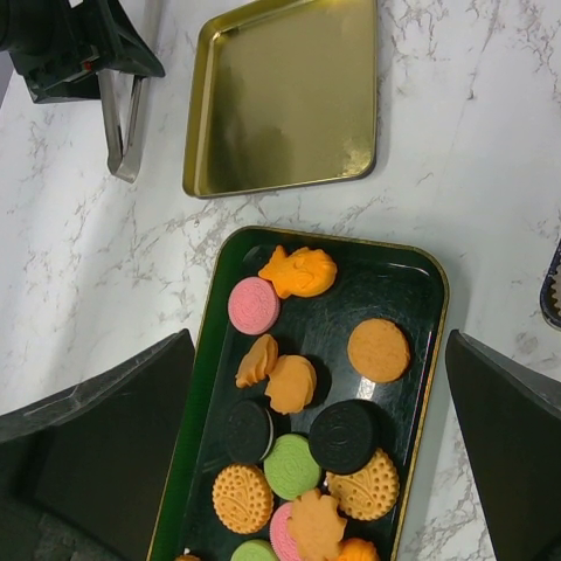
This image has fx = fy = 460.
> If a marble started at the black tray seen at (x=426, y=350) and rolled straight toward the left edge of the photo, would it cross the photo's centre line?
yes
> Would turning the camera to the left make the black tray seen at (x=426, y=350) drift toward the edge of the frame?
yes
